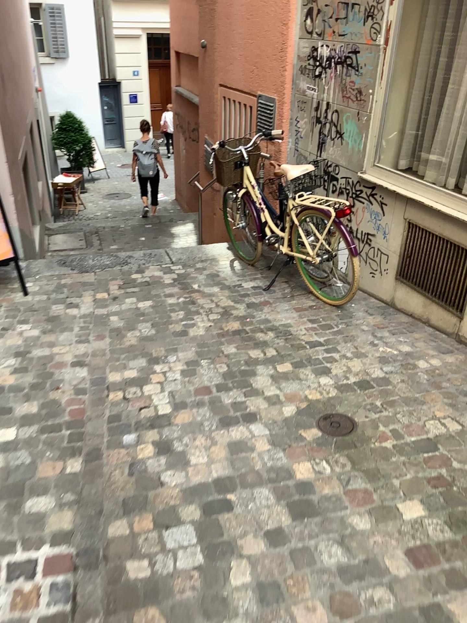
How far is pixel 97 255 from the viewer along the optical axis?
15.7 feet

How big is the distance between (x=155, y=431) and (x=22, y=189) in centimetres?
304

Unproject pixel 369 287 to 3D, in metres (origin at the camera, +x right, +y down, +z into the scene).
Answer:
(0.99, -0.13, 3.75)

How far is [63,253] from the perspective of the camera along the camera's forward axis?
4867 mm

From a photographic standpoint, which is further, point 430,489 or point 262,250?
point 262,250

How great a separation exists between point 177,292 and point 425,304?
1.79 meters

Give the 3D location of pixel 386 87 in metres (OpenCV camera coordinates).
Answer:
(1.05, -1.47, 3.51)

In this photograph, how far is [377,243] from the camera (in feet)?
11.9

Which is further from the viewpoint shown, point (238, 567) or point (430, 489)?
point (430, 489)

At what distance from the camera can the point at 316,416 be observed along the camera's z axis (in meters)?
2.44

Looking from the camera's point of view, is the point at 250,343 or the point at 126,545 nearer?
the point at 126,545

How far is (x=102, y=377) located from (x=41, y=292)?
1484mm

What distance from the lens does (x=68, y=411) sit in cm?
252

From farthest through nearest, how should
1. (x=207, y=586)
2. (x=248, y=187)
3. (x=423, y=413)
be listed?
(x=248, y=187) → (x=423, y=413) → (x=207, y=586)

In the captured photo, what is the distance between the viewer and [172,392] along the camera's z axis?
2.68 metres

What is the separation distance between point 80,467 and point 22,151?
3.30 meters

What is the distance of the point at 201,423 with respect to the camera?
243cm

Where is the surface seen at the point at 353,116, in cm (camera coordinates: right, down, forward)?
(84, -131, 362)

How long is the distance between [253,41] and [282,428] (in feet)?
11.4

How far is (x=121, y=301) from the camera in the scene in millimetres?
3812

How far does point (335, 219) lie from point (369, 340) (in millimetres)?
822

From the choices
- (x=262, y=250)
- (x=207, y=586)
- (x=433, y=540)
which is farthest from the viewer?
(x=262, y=250)

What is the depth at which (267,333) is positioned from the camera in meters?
3.28
